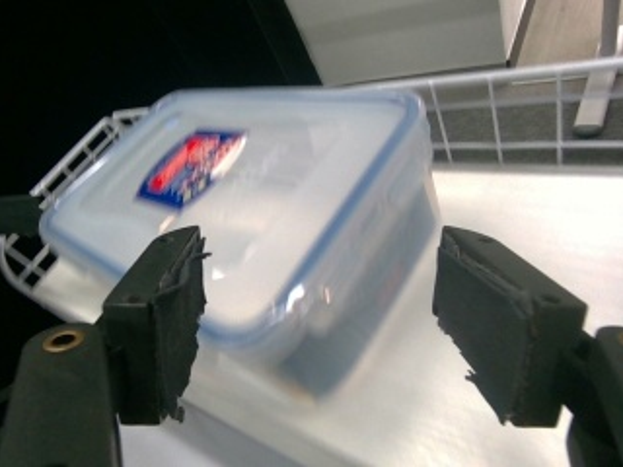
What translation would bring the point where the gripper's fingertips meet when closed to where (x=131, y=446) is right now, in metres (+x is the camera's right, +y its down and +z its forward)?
(-0.192, 0.219, 0.321)

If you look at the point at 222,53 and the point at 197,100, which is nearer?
the point at 197,100

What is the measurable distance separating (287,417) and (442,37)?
153.6 cm

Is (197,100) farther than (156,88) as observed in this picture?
No

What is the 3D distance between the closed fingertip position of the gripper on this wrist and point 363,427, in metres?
0.08

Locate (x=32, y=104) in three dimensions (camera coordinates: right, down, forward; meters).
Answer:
(-0.714, -0.331, 1.028)

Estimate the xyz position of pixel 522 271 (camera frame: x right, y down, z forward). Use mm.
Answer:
(41, 7, 86)

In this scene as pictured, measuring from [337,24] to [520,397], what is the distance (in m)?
1.70

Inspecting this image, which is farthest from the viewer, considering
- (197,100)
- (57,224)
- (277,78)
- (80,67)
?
(277,78)

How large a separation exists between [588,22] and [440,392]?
182.7cm

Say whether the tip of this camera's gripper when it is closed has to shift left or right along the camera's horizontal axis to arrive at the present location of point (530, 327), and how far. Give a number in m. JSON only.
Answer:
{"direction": "right", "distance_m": 0.037}

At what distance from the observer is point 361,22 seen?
1.53m

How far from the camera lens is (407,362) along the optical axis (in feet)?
0.56

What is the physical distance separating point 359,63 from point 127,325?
68.73 inches

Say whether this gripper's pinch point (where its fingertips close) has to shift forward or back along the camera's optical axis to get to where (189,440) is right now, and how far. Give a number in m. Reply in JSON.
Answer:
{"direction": "forward", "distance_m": 0.299}

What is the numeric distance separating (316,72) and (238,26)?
635mm

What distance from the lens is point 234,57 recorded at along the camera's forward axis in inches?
51.04

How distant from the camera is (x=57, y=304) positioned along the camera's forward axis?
0.29 meters

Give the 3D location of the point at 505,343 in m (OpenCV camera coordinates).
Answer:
(0.036, 0.021, 0.082)

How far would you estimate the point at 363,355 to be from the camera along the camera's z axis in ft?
0.57

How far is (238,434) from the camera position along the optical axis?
39.7cm

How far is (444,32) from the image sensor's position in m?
1.43

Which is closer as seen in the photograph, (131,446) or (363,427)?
(363,427)

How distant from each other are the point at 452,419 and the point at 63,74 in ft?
4.13

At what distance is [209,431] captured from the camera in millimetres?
410

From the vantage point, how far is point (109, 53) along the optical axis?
1158 millimetres

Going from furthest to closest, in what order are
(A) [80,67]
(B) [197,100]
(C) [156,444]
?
(A) [80,67], (C) [156,444], (B) [197,100]
